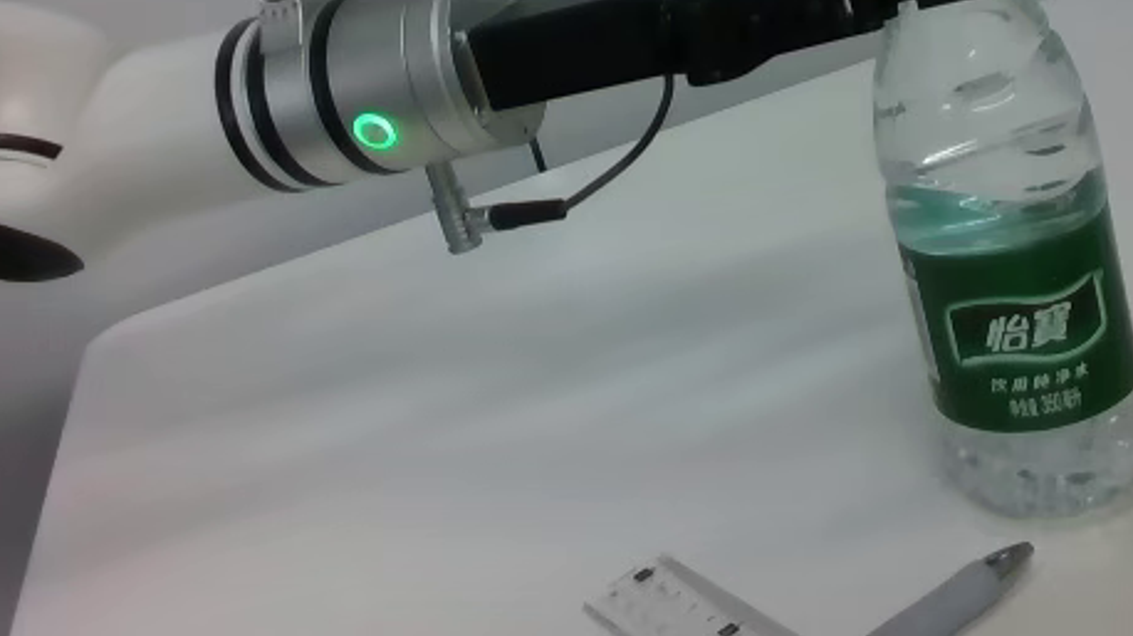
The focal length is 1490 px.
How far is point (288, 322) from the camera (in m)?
0.70
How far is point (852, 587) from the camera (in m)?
0.42
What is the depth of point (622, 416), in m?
0.54
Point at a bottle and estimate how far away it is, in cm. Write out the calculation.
Location: (988, 152)
Opposite edges: (889, 214), (1102, 171)
Size in pixels = sqrt((1102 - 889)**2 + (214 - 171)**2) = 217 px
Real size ~ 5.8 cm
Depth = focal length * real size / size in pixels = 1490 * 5.8 / 217 = 39.8 cm
